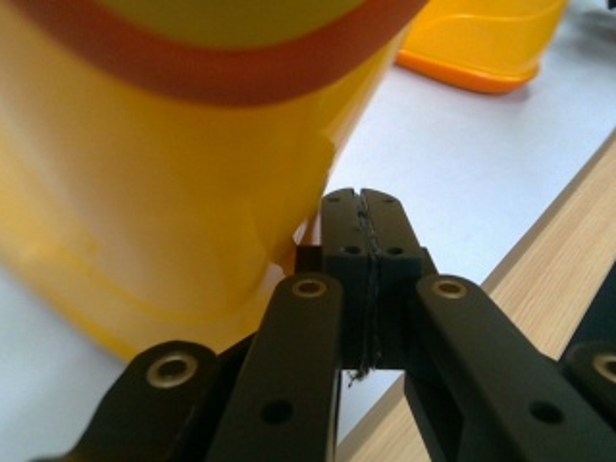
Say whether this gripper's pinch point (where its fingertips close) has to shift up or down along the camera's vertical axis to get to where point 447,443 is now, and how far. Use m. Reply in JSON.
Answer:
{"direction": "down", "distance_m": 0.040}

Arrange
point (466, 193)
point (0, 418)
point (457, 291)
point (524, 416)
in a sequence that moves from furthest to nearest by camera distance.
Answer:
point (466, 193), point (0, 418), point (457, 291), point (524, 416)

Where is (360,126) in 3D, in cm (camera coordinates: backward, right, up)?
(-22.0, 2.8, 5.5)

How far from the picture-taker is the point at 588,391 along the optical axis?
2.18 inches

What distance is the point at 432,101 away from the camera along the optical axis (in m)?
0.24

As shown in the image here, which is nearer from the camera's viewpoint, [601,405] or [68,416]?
[601,405]

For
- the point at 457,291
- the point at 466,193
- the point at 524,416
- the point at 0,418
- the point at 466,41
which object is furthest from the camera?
the point at 466,41

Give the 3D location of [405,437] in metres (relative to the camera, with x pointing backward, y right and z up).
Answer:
(-0.143, 0.034, -0.072)

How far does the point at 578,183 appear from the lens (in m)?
0.24

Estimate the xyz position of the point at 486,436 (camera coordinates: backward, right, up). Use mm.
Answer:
(-52, 23, -26)

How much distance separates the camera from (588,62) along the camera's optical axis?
0.30 m

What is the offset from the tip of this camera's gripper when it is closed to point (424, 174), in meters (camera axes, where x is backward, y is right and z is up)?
(-0.099, 0.048, 0.024)

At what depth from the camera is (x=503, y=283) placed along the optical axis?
191mm

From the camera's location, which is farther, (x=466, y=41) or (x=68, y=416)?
(x=466, y=41)

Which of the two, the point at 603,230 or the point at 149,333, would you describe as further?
the point at 603,230

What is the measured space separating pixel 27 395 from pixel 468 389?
0.13 m

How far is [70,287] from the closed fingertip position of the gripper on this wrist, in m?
0.10

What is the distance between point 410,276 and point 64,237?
0.13 metres

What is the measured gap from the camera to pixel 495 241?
187mm

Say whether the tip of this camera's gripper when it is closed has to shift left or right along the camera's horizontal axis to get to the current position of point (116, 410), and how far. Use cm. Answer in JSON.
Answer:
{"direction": "left", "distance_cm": 3.5}

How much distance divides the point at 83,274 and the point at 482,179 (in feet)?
0.60

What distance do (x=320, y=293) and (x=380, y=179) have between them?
5.19 inches

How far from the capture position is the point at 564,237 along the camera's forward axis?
214 mm

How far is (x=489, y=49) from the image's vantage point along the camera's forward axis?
0.25 meters

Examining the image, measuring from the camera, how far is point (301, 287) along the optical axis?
80 millimetres

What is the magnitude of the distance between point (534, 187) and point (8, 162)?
24.3 cm
